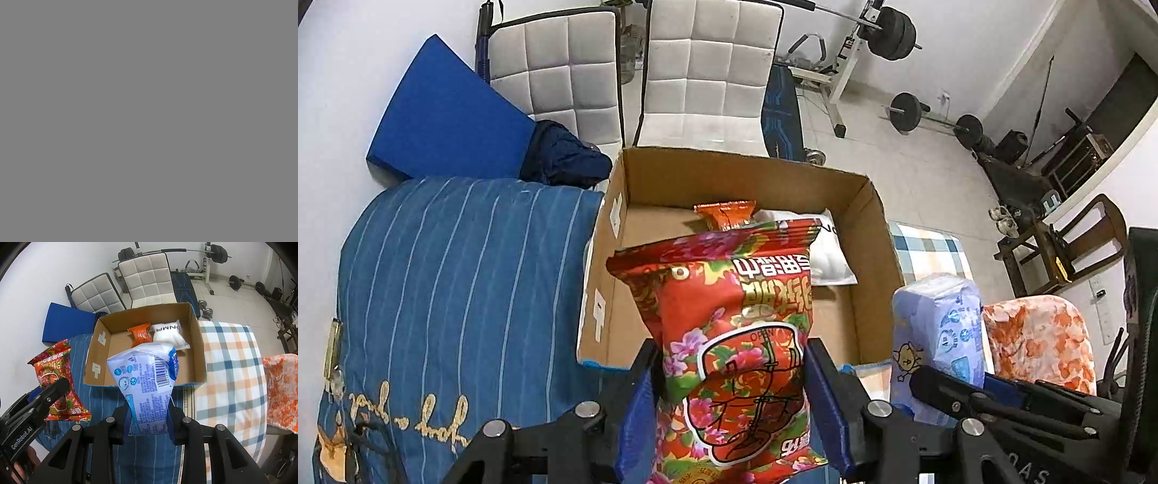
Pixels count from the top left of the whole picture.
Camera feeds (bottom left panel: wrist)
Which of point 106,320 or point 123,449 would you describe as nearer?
point 123,449

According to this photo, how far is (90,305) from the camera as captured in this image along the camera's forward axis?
0.787m

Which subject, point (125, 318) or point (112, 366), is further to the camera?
point (125, 318)

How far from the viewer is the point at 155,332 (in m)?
0.351

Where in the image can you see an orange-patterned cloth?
(281, 387)

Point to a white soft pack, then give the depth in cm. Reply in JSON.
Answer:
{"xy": [169, 335], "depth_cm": 32.9}

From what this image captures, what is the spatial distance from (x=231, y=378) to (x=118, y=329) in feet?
1.506

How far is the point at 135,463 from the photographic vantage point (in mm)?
291

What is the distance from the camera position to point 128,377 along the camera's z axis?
0.312ft

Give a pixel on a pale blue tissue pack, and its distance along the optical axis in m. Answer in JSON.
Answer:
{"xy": [147, 376], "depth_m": 0.093}

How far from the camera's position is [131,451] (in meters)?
0.310

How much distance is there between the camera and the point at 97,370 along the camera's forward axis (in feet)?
1.228

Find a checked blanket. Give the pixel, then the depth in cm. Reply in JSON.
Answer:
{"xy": [233, 363], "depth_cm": 31.5}

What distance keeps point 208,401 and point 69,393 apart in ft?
1.147

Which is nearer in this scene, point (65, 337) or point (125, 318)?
point (125, 318)

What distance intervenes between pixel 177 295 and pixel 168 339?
1.212m

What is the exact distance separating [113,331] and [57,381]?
39.0 cm

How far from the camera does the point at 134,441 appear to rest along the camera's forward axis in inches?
12.63

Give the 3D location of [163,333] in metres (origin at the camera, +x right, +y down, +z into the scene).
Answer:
(0.045, -0.105, 0.338)

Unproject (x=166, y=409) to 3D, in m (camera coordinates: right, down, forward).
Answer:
(0.016, 0.036, 0.094)

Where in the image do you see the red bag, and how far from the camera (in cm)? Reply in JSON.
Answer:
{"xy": [54, 372], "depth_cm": 11.1}

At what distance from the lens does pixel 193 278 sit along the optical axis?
1.439 meters

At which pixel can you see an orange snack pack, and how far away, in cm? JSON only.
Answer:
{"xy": [140, 334], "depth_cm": 37.8}
